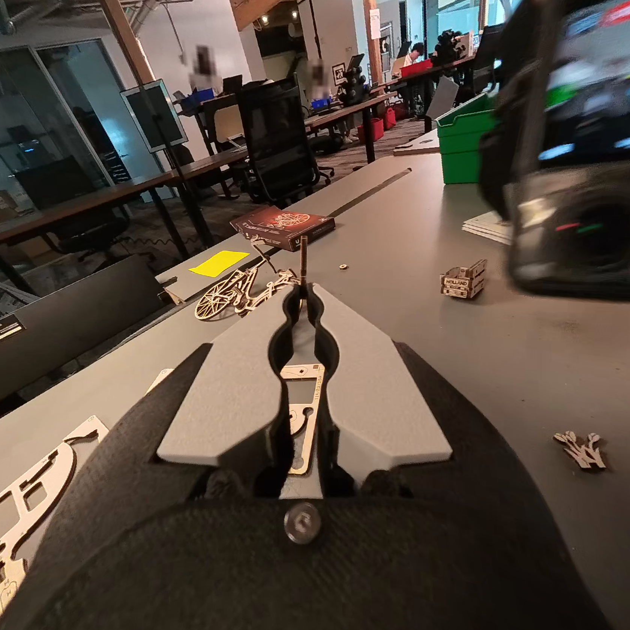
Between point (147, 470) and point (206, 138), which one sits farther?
point (206, 138)

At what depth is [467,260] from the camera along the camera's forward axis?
0.33 metres

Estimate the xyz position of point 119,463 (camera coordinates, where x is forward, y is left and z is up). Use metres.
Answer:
(0.061, 0.040, -0.031)

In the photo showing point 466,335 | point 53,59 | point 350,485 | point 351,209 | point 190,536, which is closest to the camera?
point 190,536

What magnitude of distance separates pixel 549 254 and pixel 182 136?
2.16m

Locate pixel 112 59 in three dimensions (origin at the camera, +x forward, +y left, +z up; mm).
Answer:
(4621, 3142, 3953)

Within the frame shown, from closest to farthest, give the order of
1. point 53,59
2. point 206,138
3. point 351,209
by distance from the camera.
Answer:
point 351,209
point 206,138
point 53,59

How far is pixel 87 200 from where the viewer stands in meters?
1.81

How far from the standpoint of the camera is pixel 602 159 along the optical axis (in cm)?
9.3

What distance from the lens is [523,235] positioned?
4.14 inches

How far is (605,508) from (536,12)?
0.676 feet

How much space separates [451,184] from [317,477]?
1.742 ft

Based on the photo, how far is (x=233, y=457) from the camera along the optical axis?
0.208ft

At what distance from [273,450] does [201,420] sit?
1.8cm

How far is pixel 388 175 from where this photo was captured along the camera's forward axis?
2.225 feet

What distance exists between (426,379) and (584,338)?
20.4cm

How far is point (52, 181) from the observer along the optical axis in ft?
7.78

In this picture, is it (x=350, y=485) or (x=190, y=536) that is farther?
(x=350, y=485)

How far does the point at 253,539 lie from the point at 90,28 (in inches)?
263.68

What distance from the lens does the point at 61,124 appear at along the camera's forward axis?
14.727 ft

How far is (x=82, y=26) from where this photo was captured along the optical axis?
417.2 cm

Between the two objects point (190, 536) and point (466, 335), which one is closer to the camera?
point (190, 536)

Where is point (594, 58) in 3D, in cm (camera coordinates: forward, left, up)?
(9.3, -8.3, 7.6)
